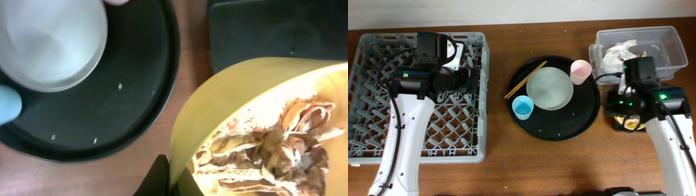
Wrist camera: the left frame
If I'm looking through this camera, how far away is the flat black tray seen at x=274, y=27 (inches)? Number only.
11.3
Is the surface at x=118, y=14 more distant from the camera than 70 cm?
no
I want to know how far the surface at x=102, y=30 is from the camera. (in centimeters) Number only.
28.1
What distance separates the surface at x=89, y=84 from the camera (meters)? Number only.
0.298
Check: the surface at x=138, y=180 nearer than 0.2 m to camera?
no
